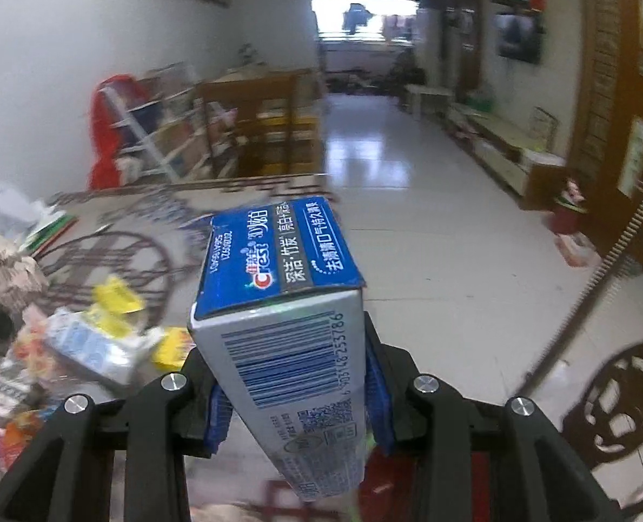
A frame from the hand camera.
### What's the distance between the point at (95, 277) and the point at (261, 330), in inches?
approximately 23 inches

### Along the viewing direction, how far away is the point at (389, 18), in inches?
approximately 165 inches

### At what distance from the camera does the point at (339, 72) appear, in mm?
approximately 4760 millimeters

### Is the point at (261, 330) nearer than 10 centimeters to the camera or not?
yes

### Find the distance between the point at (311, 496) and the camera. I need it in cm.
approximately 14 centimeters

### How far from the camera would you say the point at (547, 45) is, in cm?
approximately 182 centimeters

